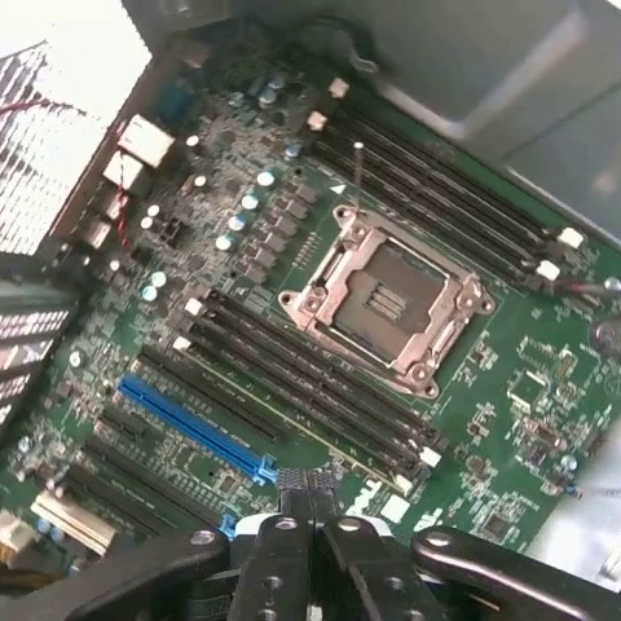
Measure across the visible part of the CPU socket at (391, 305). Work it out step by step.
Real span ≈ 8.3 cm
Opposite edges: (322, 262), (452, 343)
Apparent span = sqrt((452 - 322)^2 + (343 - 262)^2) = 153 px
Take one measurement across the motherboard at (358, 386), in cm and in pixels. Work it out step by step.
Real span ≈ 29.0 cm
Opposite edges: (94, 262), (574, 488)
Apparent span = sqrt((574 - 94)^2 + (488 - 262)^2) = 531 px
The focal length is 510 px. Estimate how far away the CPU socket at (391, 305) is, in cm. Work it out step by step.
Depth = focal length * real span / apparent span = 510 * 8.3 / 153 = 27.7 cm
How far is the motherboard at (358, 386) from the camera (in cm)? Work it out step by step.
Depth = focal length * real span / apparent span = 510 * 29.0 / 531 = 27.9 cm
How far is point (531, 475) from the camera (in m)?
0.285
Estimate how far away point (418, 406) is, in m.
0.285
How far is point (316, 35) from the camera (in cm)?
26.0
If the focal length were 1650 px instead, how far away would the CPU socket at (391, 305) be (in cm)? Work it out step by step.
Depth = focal length * real span / apparent span = 1650 * 8.3 / 153 = 89.5 cm
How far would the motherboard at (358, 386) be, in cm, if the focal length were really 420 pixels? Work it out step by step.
Depth = focal length * real span / apparent span = 420 * 29.0 / 531 = 22.9 cm
